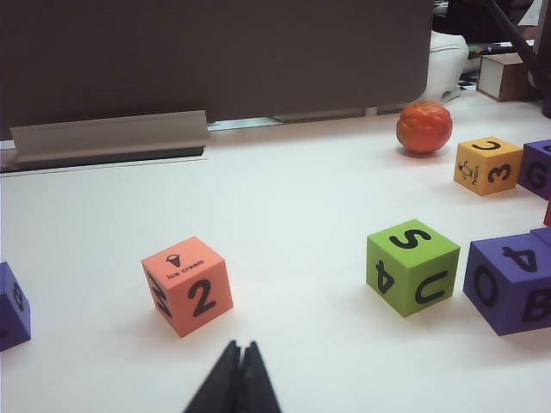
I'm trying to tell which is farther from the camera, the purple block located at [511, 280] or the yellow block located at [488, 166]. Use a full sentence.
Between the purple block located at [511, 280] and the yellow block located at [488, 166], the greater distance from the camera belongs to the yellow block.
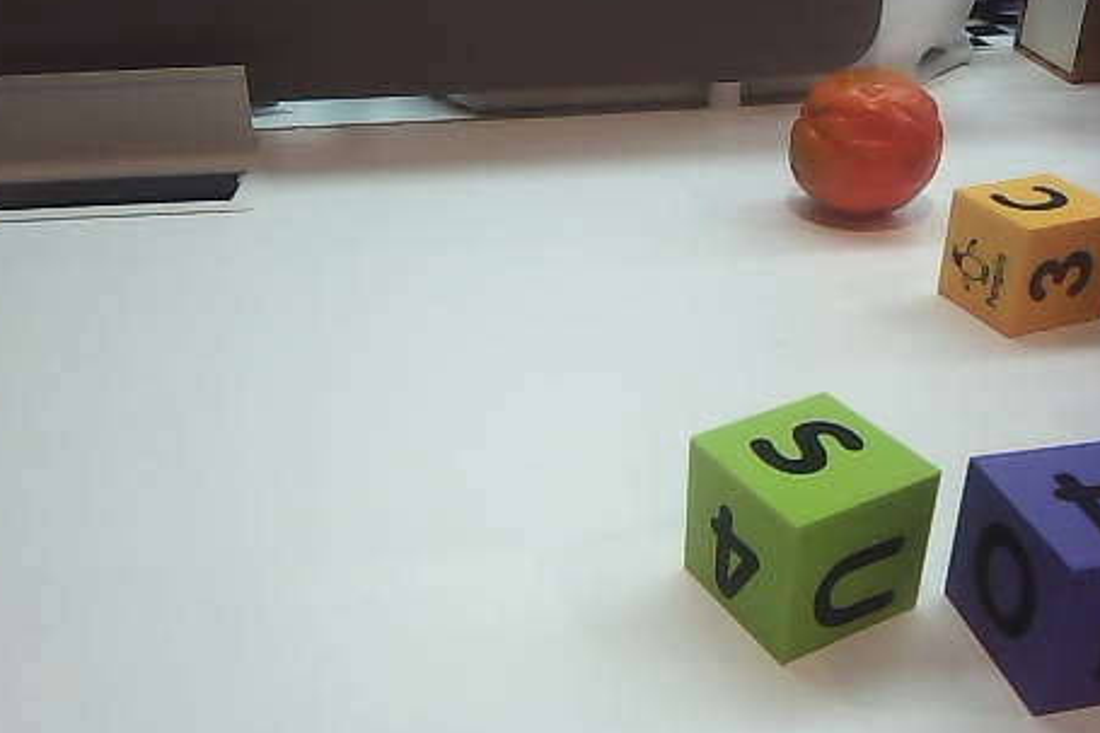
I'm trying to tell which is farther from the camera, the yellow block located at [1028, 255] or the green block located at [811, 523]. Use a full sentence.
Between the yellow block located at [1028, 255] and the green block located at [811, 523], the greater distance from the camera belongs to the yellow block.
